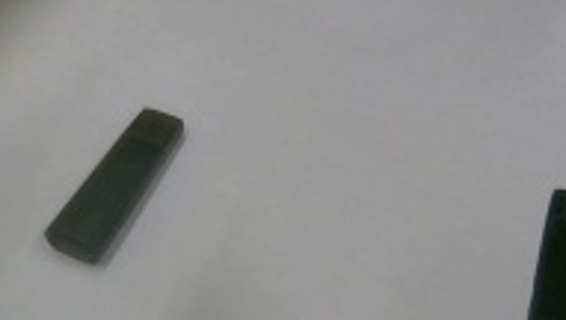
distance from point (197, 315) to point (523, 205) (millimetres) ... 112
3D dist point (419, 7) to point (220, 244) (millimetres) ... 153
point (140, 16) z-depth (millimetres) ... 267
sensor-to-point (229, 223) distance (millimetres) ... 201
